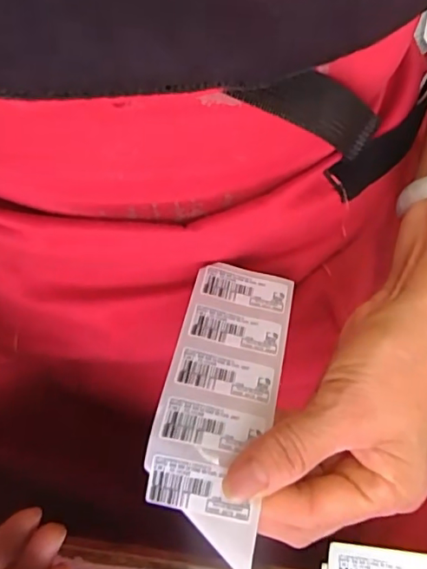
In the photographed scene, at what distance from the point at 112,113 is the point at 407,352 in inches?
6.02

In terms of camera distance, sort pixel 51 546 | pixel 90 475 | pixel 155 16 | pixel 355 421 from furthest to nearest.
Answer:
1. pixel 90 475
2. pixel 51 546
3. pixel 355 421
4. pixel 155 16

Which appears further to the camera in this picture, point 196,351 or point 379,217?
point 379,217

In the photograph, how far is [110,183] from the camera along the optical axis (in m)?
0.237

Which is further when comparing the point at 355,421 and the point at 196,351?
the point at 196,351

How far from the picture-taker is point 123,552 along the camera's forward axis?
0.888 feet

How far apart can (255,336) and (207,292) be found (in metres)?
0.034

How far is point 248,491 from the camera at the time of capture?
8.12 inches

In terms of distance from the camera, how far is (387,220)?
0.337 meters

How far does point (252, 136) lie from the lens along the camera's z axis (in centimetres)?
24.1

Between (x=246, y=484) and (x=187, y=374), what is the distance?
0.057 m

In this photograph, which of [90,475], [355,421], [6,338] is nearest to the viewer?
[355,421]

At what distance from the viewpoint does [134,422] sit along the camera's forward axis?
0.392 m

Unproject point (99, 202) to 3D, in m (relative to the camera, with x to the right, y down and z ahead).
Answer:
(-0.052, -0.038, 0.243)

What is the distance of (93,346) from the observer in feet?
1.009

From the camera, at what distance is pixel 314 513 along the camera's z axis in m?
0.213

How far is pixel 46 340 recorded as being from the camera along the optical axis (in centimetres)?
31.1

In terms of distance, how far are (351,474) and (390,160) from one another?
0.613ft

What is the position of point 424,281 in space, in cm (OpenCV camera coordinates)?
(9.5, -0.1, 23.1)

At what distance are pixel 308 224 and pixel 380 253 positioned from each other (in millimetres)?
71

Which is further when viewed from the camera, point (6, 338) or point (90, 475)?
point (90, 475)

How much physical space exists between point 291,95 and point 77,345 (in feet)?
0.608

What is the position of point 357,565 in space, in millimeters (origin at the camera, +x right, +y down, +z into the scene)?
(70, 137, 252)
